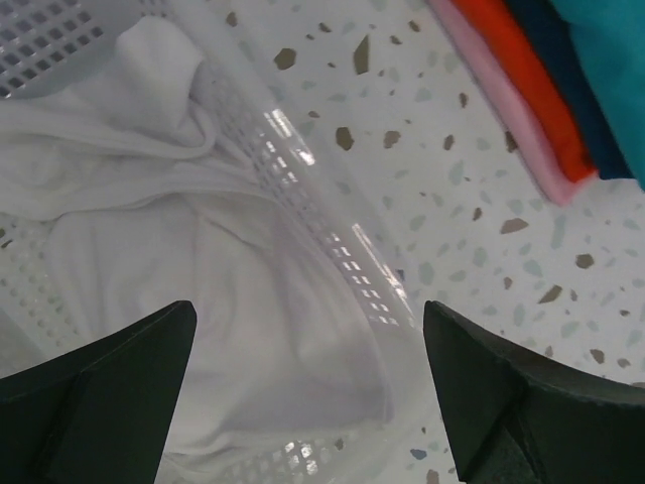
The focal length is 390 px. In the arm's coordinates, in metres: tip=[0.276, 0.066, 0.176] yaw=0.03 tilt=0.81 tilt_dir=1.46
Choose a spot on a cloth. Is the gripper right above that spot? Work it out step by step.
Cloth: pixel (520, 68)
Spot straight below the gripper: (289, 275)
Error right in the picture ≈ 0.177 m
Error up in the picture ≈ 0.155 m
Picture right, in the arm's axes = (cos(yaw), sin(yaw)) = (cos(0.03), sin(0.03)) = (1.000, 0.030)
Picture up, in the arm's axes = (-sin(yaw), cos(yaw)) = (-0.030, 1.000)
Move = error right × picture right + error up × picture up = 0.177 × (1.000, 0.030) + 0.155 × (-0.030, 1.000) = (0.172, 0.160) m
New position = tip + move = (0.276, 0.066) + (0.172, 0.160) = (0.448, 0.226) m
Distance to move = √(0.172² + 0.160²) = 0.235 m
Lined up (within 0.02 m)? 0.235 ≥ 0.02, so no
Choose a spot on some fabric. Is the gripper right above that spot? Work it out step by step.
Fabric: pixel (538, 19)
Spot straight below the gripper: (289, 275)
Error right in the picture ≈ 0.172 m
Error up in the picture ≈ 0.178 m
Picture right, in the arm's axes = (cos(yaw), sin(yaw)) = (cos(0.03), sin(0.03)) = (1.000, 0.030)
Picture up, in the arm's axes = (-sin(yaw), cos(yaw)) = (-0.030, 1.000)
Move = error right × picture right + error up × picture up = 0.172 × (1.000, 0.030) + 0.178 × (-0.030, 1.000) = (0.167, 0.183) m
New position = tip + move = (0.276, 0.066) + (0.167, 0.183) = (0.443, 0.249) m
Distance to move = √(0.167² + 0.183²) = 0.248 m
Lined up (within 0.02 m)? 0.248 ≥ 0.02, so no
